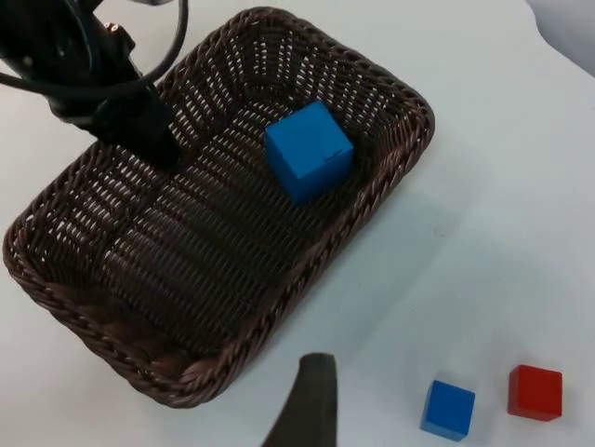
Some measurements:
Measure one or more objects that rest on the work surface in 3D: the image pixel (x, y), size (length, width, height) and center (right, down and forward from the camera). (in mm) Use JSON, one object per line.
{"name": "red cube", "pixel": [535, 393], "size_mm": [31, 31, 29], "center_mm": [161, 120, 394]}

